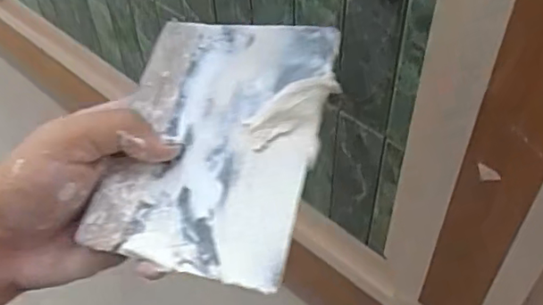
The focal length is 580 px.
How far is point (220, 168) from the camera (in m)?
0.281
